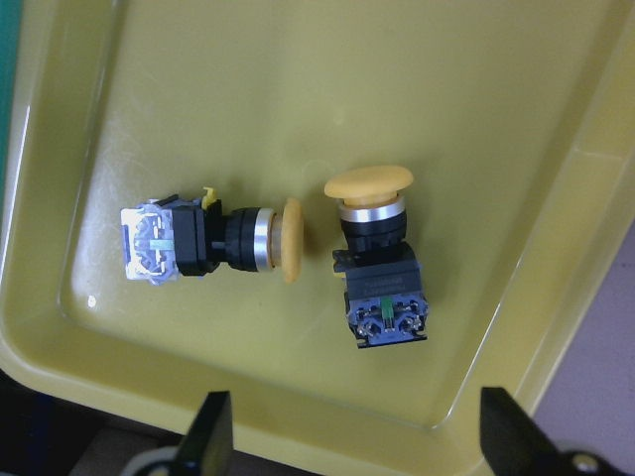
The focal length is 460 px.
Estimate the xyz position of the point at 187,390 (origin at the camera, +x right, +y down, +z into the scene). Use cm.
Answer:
(-6.6, 7.6, 22.9)

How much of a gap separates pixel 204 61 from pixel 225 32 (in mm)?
16

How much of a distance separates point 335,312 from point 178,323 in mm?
82

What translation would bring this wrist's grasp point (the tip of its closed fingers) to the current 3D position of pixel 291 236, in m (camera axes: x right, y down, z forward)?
(-0.024, -0.058, 0.037)

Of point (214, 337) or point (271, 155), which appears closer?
point (271, 155)

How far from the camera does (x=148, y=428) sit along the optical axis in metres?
0.257

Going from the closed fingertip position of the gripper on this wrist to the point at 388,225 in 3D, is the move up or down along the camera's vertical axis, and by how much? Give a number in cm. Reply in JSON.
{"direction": "up", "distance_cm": 6.3}

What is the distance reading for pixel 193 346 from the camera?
0.243 meters

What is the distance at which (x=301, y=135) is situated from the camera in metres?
0.216

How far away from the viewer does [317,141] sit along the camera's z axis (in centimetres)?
21.7

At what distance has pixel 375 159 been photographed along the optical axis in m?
0.219

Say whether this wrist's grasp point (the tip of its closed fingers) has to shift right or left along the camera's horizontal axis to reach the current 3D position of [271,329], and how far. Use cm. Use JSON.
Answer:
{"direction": "left", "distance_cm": 3.7}

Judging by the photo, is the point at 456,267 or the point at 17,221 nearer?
the point at 17,221

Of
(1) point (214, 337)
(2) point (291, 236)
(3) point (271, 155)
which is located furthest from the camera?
(1) point (214, 337)

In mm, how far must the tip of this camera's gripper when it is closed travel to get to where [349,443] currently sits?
86

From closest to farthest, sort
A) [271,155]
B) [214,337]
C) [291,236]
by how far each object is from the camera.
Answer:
[291,236] → [271,155] → [214,337]

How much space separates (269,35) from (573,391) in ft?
0.782

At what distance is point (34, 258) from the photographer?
0.707ft

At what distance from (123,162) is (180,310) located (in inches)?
3.12

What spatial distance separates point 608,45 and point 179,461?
231 millimetres

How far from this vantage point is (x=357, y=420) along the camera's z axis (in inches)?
9.65

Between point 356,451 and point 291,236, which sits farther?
point 356,451

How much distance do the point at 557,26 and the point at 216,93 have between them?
6.06 inches

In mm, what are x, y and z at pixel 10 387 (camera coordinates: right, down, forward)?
(-170, 82, 252)

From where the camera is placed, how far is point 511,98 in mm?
209

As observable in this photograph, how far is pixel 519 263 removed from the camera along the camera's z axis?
224 millimetres

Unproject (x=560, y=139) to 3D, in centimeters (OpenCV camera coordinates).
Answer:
(11.0, -4.5, 21.2)
